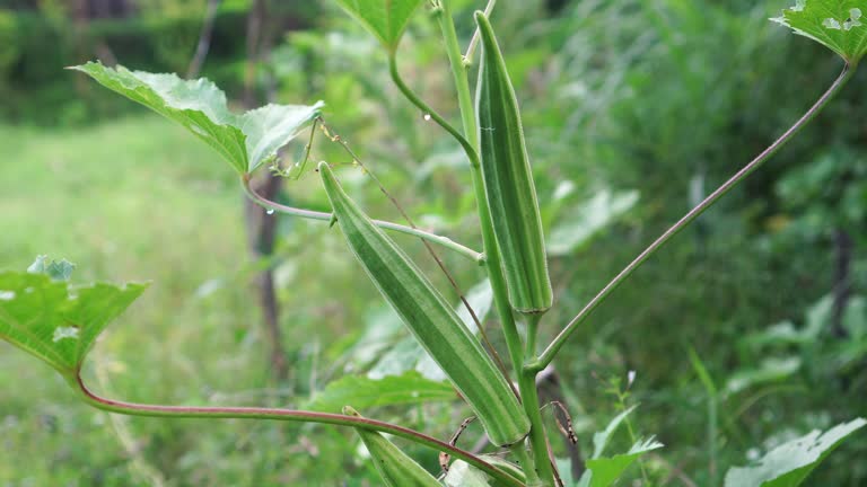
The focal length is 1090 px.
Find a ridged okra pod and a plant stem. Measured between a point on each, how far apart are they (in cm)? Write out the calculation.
Ridged okra pod: pixel (509, 180), depth ≈ 48.0 cm
Plant stem: pixel (691, 218), depth ≈ 47.2 cm
Offset in the image plane ≈ 8.0 cm
Depth offset = 48.0 − 47.2 = 0.8 cm
Total distance = √(offset in the image plane² + depth offset²) = √(8.0² + 0.8²) = 8.0 cm
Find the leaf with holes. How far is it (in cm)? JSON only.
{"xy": [210, 114], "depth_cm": 52.2}
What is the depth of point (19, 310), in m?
0.426
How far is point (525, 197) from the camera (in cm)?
48.2
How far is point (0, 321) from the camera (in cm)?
43.1
